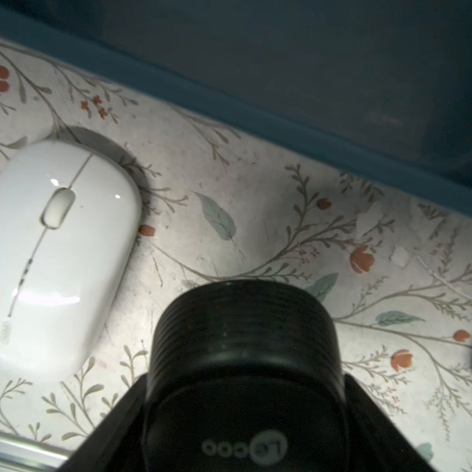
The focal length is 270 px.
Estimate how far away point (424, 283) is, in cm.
13.4
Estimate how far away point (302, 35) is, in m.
0.112
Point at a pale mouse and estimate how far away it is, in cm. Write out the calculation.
Position in the image: (52, 234)
Endpoints: (3, 368), (84, 148)
Span in pixels = sqrt((84 - 3)^2 + (368 - 148)^2) = 234 px
Real span ≈ 9.2 cm
Depth = focal length * real span / span in pixels = 270 * 9.2 / 234 = 10.6 cm
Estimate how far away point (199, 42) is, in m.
0.113
